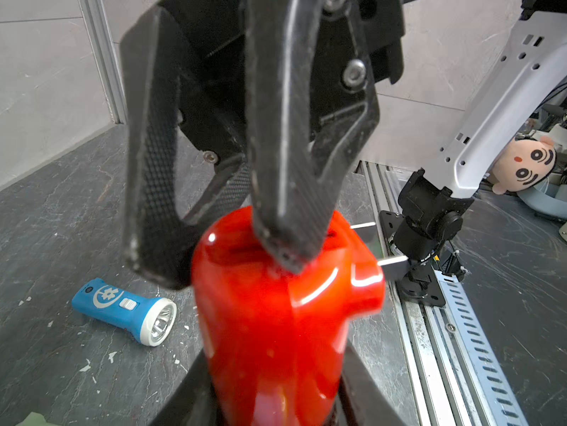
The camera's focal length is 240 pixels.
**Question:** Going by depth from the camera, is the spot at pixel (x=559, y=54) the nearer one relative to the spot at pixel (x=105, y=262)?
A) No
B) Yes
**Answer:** B

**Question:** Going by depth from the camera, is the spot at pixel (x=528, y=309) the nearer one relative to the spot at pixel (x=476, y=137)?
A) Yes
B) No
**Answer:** B

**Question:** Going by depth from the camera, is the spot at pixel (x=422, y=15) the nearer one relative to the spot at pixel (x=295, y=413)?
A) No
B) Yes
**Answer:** A

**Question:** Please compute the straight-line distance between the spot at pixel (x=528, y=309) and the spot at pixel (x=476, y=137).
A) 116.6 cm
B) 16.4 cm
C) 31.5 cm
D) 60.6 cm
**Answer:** C

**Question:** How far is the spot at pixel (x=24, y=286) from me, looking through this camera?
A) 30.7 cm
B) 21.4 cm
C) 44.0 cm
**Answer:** A

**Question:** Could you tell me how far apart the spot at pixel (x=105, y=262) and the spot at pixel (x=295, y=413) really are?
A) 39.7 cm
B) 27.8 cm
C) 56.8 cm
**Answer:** A

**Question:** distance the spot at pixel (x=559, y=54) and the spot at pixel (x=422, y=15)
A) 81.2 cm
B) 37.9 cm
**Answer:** B

